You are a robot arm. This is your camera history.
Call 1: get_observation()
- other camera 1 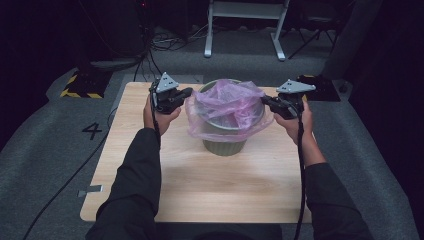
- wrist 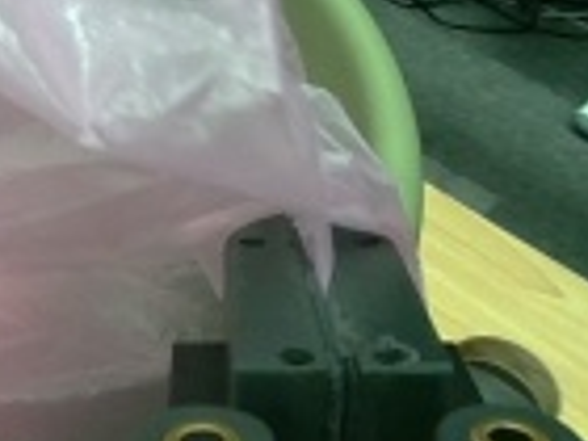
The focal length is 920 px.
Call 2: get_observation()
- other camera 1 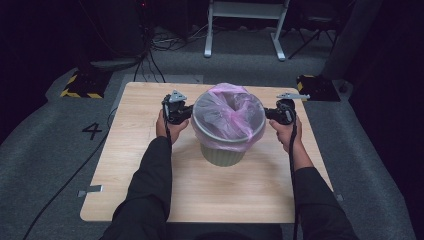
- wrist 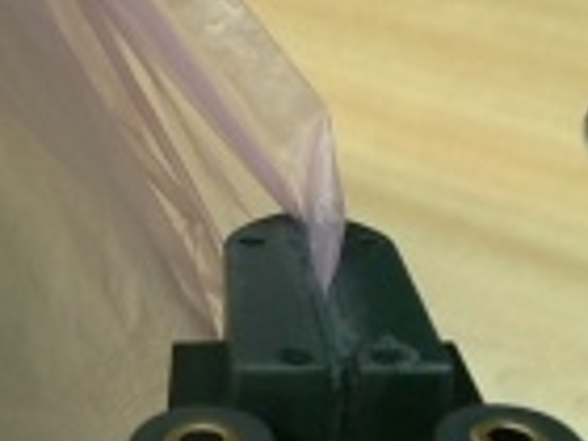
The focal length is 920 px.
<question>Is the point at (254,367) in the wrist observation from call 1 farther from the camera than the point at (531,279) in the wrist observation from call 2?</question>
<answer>no</answer>
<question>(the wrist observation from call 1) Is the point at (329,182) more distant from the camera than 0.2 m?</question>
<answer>no</answer>
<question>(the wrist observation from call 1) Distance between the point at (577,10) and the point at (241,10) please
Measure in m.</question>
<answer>approx. 1.957 m</answer>
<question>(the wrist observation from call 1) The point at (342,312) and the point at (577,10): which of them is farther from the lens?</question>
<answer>the point at (577,10)</answer>
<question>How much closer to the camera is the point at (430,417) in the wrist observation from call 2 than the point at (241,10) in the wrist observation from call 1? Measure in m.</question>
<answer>0.036 m</answer>
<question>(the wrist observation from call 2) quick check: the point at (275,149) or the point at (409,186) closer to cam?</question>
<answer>the point at (275,149)</answer>
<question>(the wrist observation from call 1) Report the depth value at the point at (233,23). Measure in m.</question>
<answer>approx. 0.118 m</answer>
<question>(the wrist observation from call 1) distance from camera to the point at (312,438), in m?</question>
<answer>approx. 0.080 m</answer>
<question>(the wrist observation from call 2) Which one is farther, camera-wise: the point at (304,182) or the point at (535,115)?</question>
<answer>the point at (535,115)</answer>
